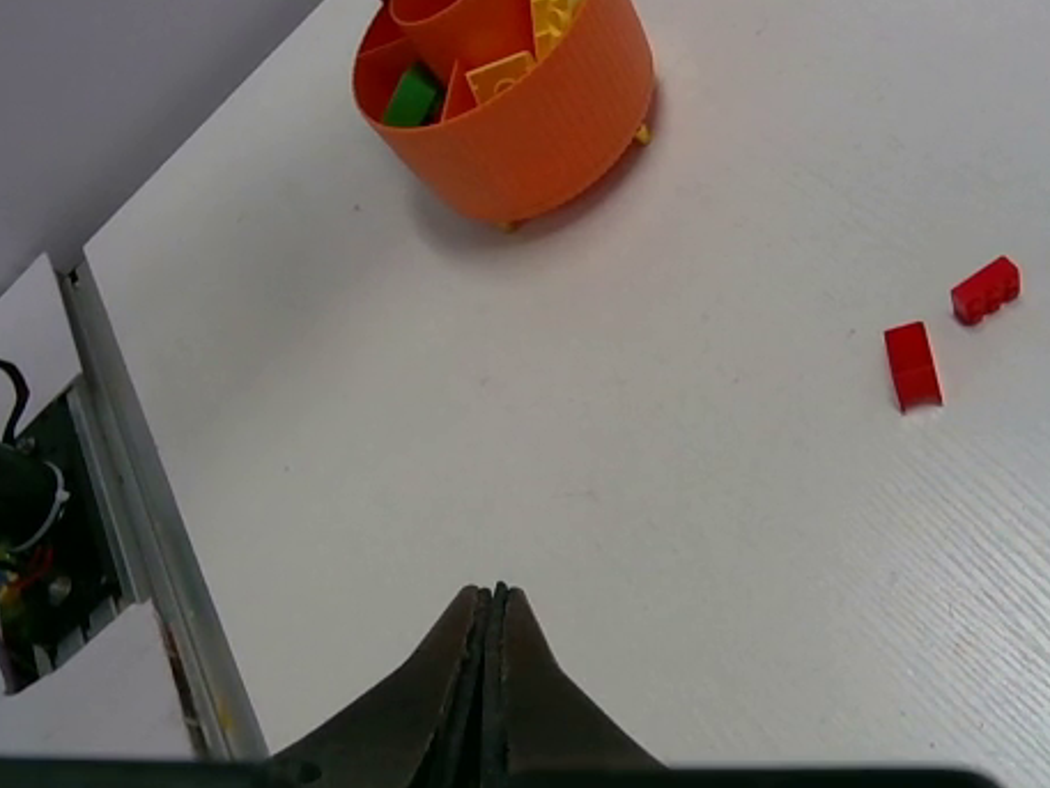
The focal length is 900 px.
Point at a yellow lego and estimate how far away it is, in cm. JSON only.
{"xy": [492, 79], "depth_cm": 44.3}
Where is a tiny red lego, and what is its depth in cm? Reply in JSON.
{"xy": [993, 286], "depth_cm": 35.3}
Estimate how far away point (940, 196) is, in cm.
39.6
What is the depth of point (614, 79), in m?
0.448
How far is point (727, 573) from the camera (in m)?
0.376
